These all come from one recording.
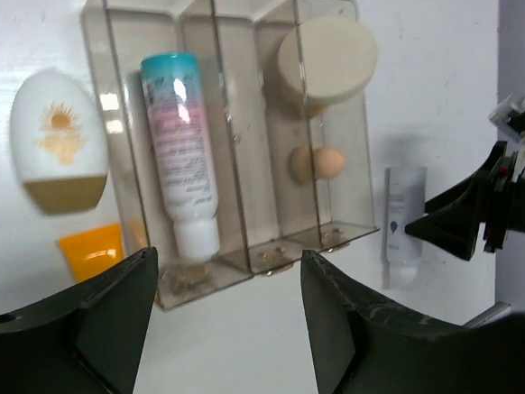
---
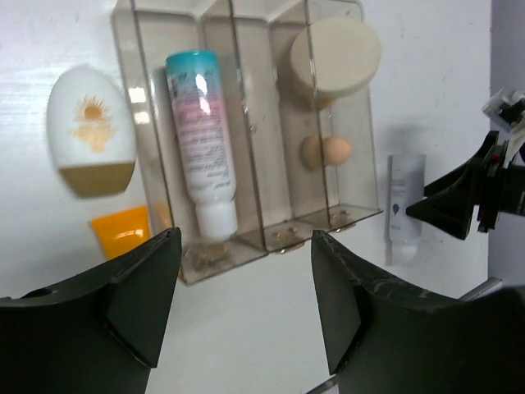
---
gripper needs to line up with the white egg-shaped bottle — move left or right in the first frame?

Left

